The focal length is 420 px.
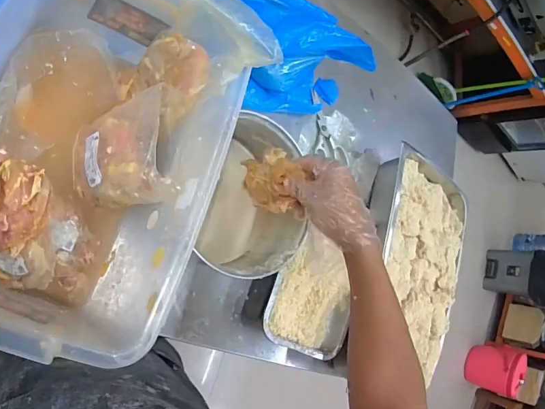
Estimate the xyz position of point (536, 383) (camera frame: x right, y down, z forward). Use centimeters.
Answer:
(200.2, 112.2, 239.4)

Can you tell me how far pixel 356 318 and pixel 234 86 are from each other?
0.299 metres

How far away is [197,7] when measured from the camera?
1.433 feet

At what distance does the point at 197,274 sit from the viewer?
65.3 cm

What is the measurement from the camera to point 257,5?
67.3 centimetres

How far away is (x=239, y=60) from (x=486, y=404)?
10.672 feet

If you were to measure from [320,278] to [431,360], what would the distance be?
0.372 m

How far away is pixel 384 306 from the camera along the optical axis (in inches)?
18.31

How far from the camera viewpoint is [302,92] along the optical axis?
0.800 m

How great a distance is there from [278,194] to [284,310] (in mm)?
240

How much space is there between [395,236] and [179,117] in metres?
0.517

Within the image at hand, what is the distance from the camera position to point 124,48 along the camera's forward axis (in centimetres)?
57.6

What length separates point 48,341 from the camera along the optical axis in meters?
0.328

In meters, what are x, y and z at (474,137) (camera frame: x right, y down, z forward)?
(1.312, -0.452, 2.451)

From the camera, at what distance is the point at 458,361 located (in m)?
2.569

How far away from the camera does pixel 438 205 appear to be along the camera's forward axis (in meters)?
0.944

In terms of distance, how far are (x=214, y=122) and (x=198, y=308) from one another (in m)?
0.330

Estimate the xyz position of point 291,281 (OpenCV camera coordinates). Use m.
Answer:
(0.034, 0.130, 0.720)
